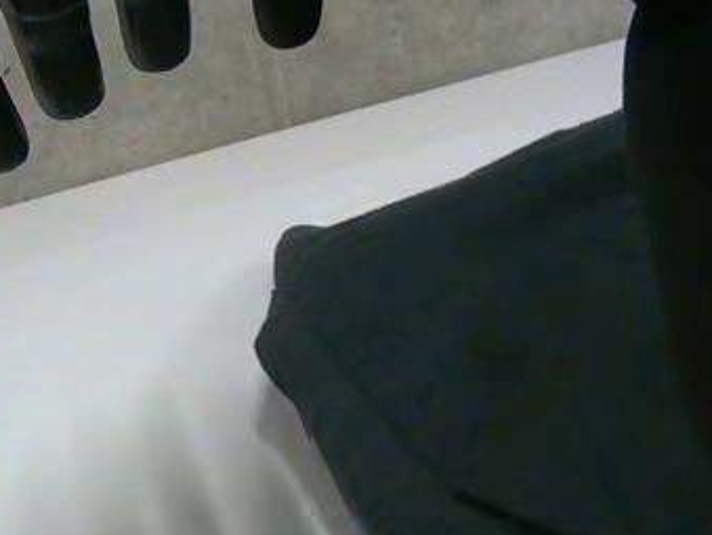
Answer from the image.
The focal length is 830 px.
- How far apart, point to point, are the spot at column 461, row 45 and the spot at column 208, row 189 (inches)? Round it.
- 12 in
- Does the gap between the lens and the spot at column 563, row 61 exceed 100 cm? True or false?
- false
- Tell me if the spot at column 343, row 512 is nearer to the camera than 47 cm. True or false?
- true
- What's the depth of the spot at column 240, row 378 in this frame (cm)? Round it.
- 33 cm
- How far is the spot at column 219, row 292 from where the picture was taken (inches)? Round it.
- 17 in
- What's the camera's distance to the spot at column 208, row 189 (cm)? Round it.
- 60 cm
